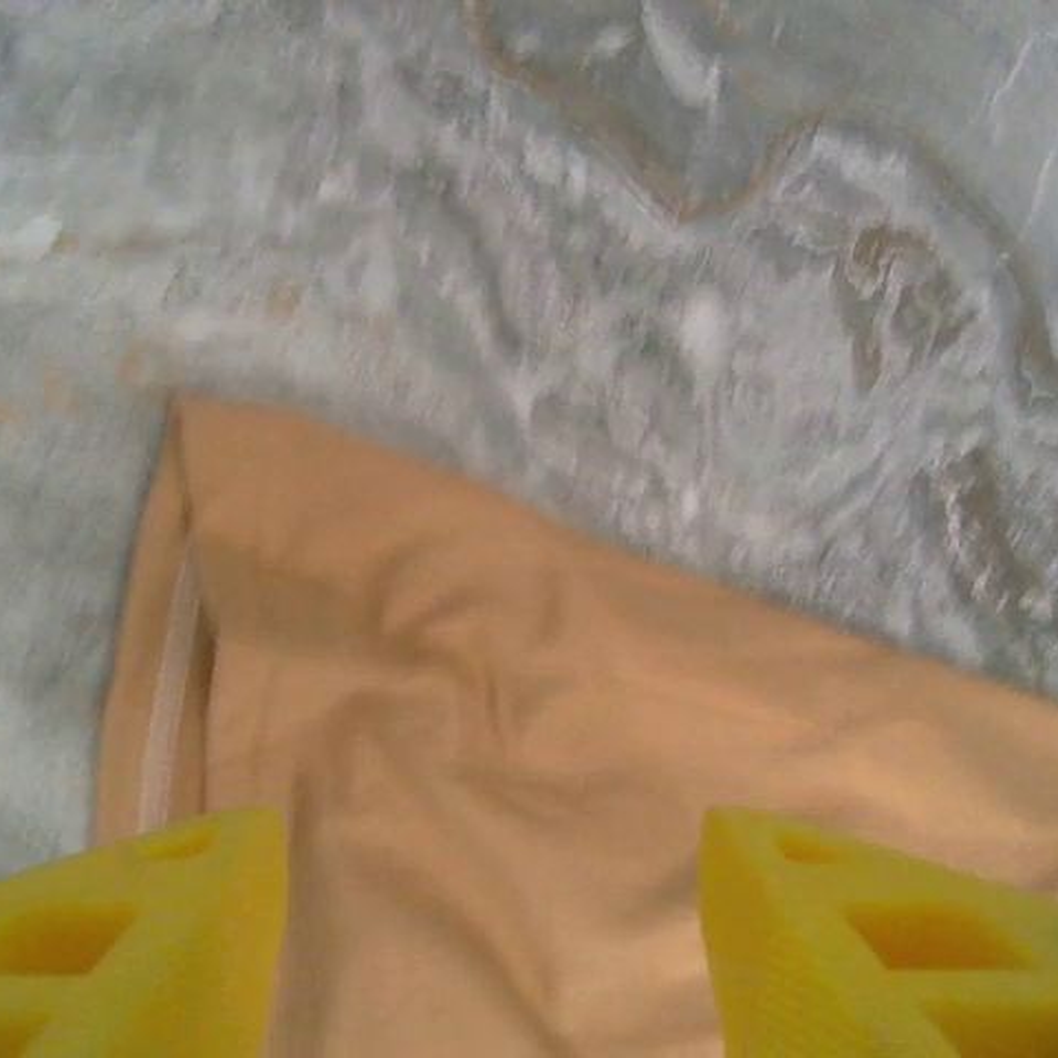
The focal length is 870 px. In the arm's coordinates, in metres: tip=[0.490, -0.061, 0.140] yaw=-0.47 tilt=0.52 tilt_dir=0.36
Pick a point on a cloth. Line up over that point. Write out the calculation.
Cloth: at (494, 715)
Where the gripper would land: (308, 643)
Error right in the picture ≈ 0.047 m
Error up in the picture ≈ -0.022 m
Picture right, in the arm's axes = (cos(yaw), sin(yaw)) = (cos(-0.47), sin(-0.47)) = (0.892, -0.453)
Picture up, in the arm's axes = (-sin(yaw), cos(yaw)) = (0.453, 0.892)
Move = error right × picture right + error up × picture up = 0.047 × (0.892, -0.453) + (-0.022) × (0.453, 0.892) = (0.032, -0.041) m
Goal = tip + move = (0.490, -0.061) + (0.032, -0.041) = (0.522, -0.102) m
Length of the move = √(0.032² + (-0.041)²) = 0.052 m
Lined up before the move (within 0.02 m)? 0.052 ≥ 0.02, so no
